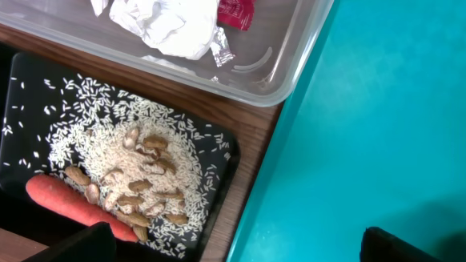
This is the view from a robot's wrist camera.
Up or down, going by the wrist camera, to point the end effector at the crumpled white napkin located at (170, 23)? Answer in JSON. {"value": "up"}
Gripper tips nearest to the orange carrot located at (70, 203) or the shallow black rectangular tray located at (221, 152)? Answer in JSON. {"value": "shallow black rectangular tray"}
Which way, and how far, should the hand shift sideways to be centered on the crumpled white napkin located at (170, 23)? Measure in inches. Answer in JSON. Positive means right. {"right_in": -2.1}
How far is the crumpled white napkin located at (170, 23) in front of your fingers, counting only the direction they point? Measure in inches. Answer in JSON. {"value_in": 5.9}
